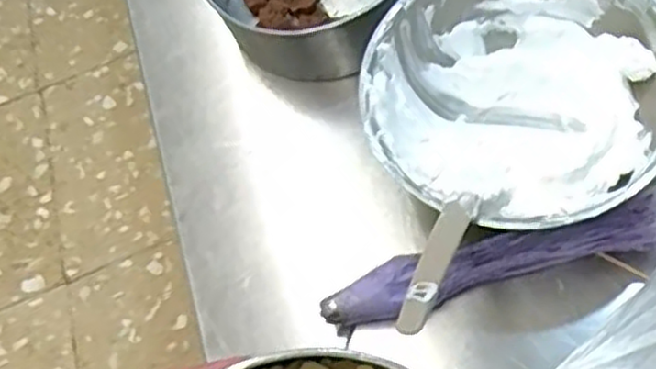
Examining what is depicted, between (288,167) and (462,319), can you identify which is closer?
(462,319)

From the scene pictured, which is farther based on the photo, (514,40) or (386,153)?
(514,40)

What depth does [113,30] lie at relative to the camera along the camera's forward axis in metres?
1.721

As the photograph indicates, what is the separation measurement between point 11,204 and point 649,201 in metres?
1.387

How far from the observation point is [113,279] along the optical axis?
1.455 m

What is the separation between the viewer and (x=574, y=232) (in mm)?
492

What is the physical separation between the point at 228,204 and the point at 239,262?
5.3 cm

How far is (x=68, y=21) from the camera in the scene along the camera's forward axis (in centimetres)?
177.9

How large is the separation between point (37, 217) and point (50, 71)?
1.214 feet

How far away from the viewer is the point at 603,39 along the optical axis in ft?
1.769

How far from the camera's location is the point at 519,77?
0.577 meters

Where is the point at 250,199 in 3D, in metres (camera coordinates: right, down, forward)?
(-0.062, 0.012, 0.611)

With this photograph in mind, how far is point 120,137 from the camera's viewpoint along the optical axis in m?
1.581

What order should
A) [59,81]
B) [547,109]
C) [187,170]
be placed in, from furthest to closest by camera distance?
[59,81], [187,170], [547,109]

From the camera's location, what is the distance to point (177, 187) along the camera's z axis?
0.634 m

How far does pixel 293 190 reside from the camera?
60.5 cm

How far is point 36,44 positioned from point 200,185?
1.341 meters

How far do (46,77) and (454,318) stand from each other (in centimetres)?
140.6

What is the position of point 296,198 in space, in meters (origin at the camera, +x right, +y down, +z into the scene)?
(-0.025, 0.011, 0.603)

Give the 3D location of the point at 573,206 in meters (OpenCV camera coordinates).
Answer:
(0.159, 0.015, 0.461)

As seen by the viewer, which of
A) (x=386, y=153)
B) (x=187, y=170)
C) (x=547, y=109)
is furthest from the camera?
(x=187, y=170)

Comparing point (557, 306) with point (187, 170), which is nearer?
point (557, 306)

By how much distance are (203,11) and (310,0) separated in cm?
11.5
